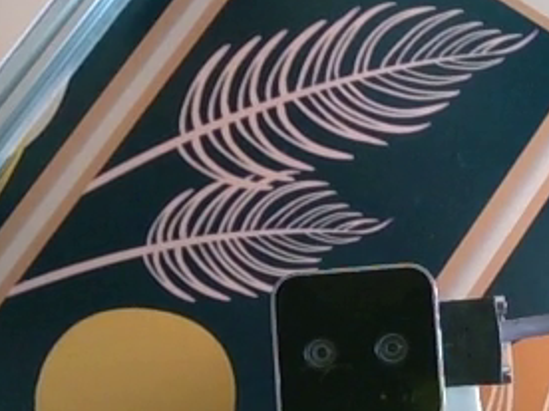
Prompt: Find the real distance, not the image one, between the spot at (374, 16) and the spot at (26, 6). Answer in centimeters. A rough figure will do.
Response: about 31 cm

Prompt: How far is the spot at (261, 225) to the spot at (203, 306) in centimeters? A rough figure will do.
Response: about 9 cm

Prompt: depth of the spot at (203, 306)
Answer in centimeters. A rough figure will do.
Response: about 71 cm

